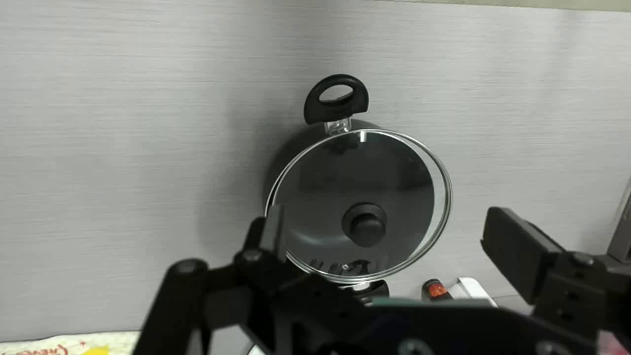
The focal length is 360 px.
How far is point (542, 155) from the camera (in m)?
0.659
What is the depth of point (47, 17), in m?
0.441
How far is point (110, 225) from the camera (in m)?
0.560
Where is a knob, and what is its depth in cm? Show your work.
Location: (368, 231)
Endpoints: (349, 208), (382, 239)
Size in the image = sqrt((382 - 349)^2 + (239 - 208)^2) = 45 px
Physical size ≈ 5.7 cm
Distance = focal length * physical size / size in the image = 360 * 5.7 / 45 = 45.6 cm
